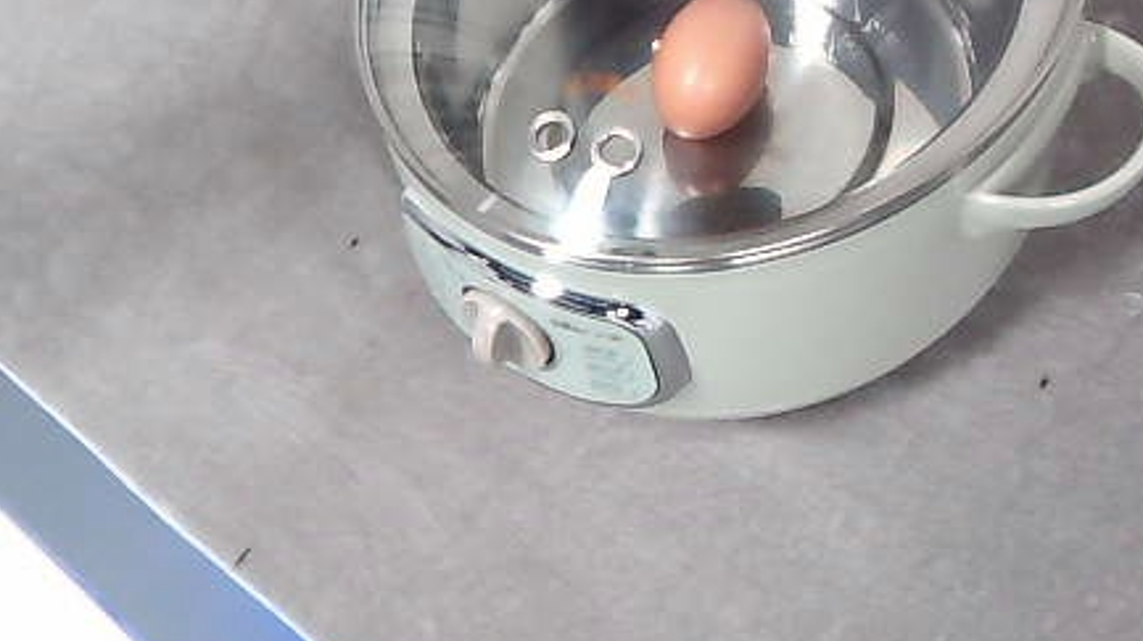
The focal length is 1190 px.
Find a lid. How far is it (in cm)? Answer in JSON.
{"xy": [898, 46], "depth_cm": 46.3}
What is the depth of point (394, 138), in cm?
41.5
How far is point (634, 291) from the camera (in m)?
0.376
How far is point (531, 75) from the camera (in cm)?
51.5
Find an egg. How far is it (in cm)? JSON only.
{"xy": [714, 67], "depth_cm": 44.0}
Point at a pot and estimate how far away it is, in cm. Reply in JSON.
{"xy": [819, 333], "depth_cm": 39.6}
